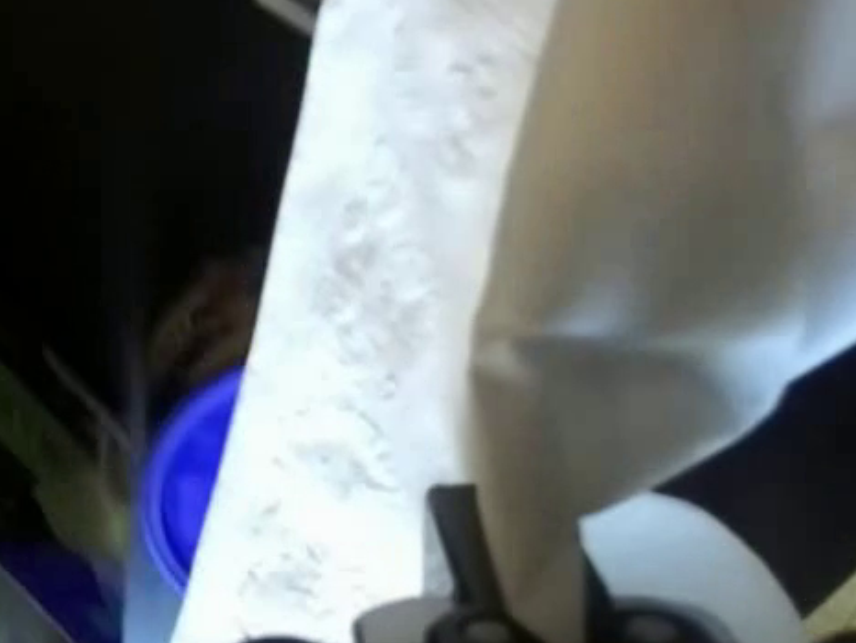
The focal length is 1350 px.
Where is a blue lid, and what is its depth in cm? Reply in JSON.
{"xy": [186, 452], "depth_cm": 34.3}
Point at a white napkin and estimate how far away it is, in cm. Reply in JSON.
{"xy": [653, 164], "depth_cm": 14.8}
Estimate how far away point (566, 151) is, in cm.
14.8
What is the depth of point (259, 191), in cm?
36.1
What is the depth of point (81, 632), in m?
0.295
